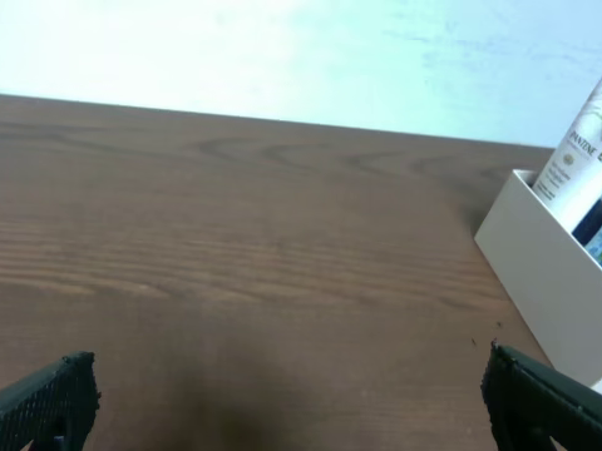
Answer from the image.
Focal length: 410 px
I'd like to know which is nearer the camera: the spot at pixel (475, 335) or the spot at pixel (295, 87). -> The spot at pixel (475, 335)
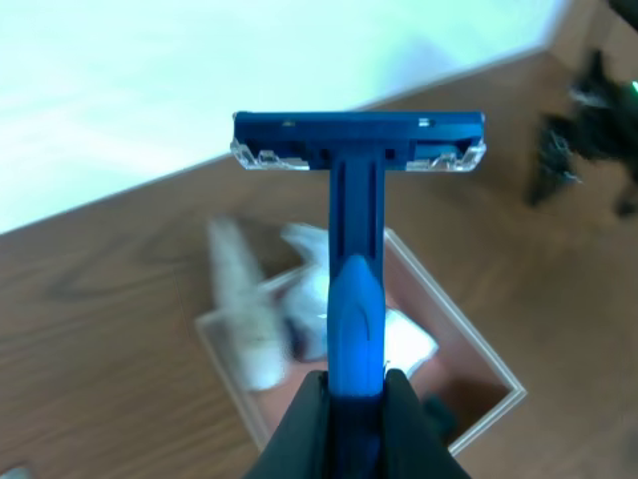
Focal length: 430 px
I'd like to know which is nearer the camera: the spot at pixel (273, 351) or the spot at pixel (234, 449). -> The spot at pixel (273, 351)
